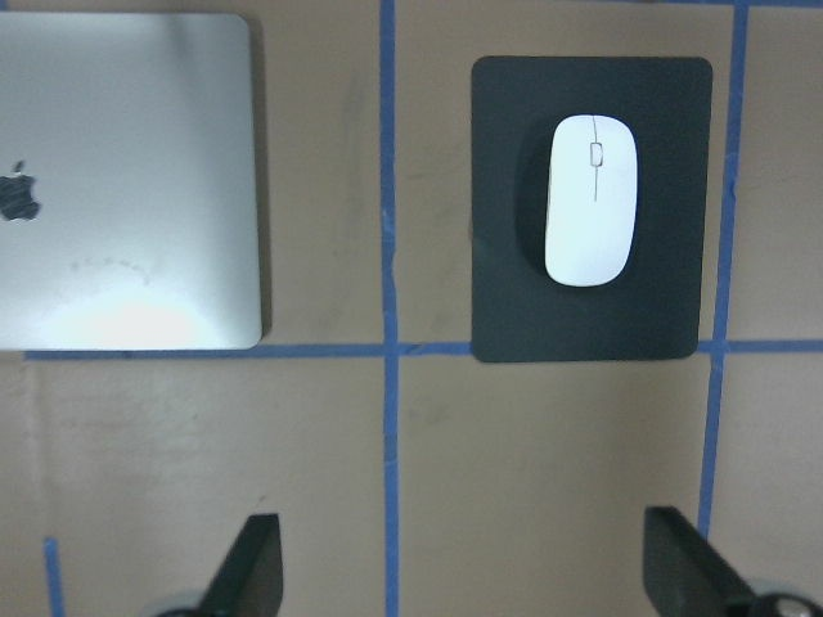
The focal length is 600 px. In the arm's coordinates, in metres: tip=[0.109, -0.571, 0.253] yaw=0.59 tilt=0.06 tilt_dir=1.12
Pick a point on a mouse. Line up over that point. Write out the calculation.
Mouse: at (593, 161)
Spot straight below the gripper: (411, 361)
Gap right in the image: about 0.120 m
Gap up in the image: about 0.132 m
Image right, in the arm's axes = (cos(yaw), sin(yaw)) = (cos(0.59), sin(0.59)) = (0.831, 0.556)
Image up, in the arm's axes = (-sin(yaw), cos(yaw)) = (-0.556, 0.831)
Move = gap right * image right + gap up * image up = 0.120 * (0.831, 0.556) + 0.132 * (-0.556, 0.831) = (0.026, 0.176) m
Target = tip + move = (0.109, -0.571) + (0.026, 0.176) = (0.135, -0.395) m
Length of the move = sqrt(0.026^2 + 0.176^2) = 0.178 m
Lined up to begin with (within 0.02 m)? 0.178 >= 0.02, so no
